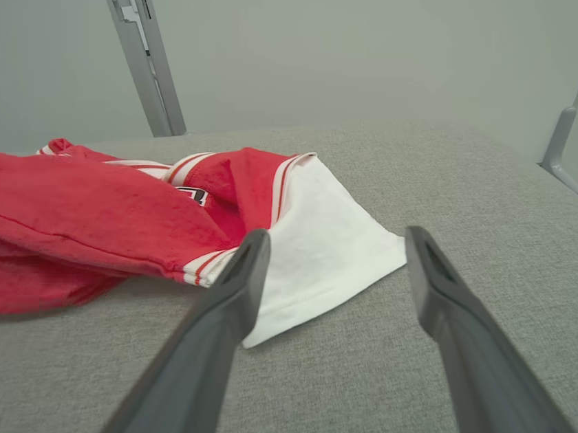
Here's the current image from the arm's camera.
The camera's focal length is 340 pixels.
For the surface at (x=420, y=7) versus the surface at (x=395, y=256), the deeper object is the surface at (x=420, y=7).
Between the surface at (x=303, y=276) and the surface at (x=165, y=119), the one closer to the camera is the surface at (x=303, y=276).
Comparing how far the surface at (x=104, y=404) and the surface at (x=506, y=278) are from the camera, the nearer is the surface at (x=104, y=404).
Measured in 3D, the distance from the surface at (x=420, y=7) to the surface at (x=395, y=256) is 63.6 centimeters.
